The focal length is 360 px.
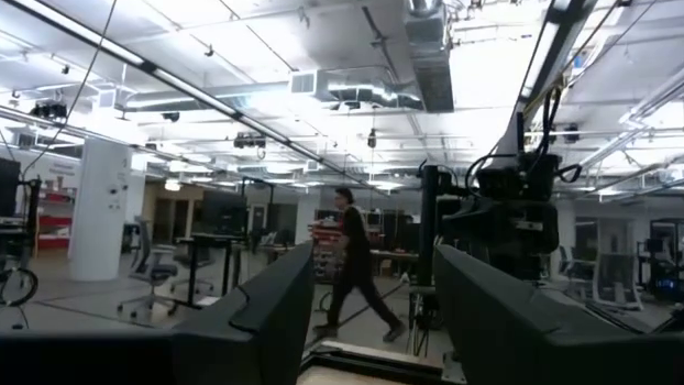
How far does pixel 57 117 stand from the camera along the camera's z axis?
407.4cm

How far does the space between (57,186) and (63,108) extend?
97.0 centimetres

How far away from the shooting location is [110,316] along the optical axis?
8.838 ft

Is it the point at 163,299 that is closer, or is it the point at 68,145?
the point at 163,299

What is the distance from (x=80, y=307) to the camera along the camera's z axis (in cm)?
330.5

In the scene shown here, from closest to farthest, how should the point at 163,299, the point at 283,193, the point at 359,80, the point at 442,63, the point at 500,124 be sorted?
1. the point at 442,63
2. the point at 359,80
3. the point at 163,299
4. the point at 500,124
5. the point at 283,193

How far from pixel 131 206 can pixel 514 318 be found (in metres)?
5.208

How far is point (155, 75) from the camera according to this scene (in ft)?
11.240

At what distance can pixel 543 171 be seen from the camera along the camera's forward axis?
433mm

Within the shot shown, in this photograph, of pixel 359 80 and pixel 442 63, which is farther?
pixel 359 80

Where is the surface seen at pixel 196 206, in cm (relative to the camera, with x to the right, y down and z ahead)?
(-189.2, 17.8, 461.1)

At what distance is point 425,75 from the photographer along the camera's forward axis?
2.940 m

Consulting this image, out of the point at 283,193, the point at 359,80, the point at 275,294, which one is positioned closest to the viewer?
the point at 275,294

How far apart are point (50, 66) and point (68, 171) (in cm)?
139.7

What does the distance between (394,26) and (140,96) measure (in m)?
2.947

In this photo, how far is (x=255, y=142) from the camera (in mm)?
4884

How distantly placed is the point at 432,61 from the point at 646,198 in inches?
140.57

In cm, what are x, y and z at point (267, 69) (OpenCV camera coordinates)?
(-73.1, -120.8, 351.0)

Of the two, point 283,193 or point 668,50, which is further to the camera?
point 283,193

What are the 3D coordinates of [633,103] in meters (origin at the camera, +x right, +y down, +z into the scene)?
(2.997, -0.909, 3.623)

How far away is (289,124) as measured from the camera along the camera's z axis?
457.7 centimetres

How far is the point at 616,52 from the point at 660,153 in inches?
81.99

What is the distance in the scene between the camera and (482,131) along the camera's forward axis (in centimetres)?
438.2
